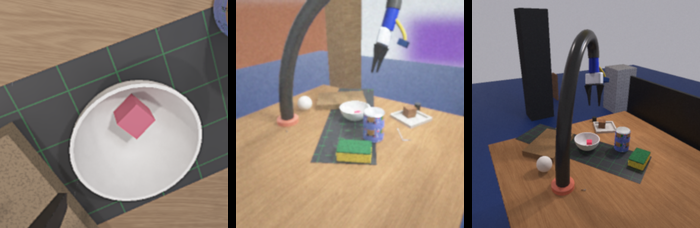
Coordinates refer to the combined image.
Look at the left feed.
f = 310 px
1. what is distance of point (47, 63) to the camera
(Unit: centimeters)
roughly 30.6cm
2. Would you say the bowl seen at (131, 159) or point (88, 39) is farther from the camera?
the bowl seen at (131, 159)
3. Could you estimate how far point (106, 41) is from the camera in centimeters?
roughly 30.4cm
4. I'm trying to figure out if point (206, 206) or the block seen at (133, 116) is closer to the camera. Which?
the block seen at (133, 116)
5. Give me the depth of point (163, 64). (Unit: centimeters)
roughly 32.2cm
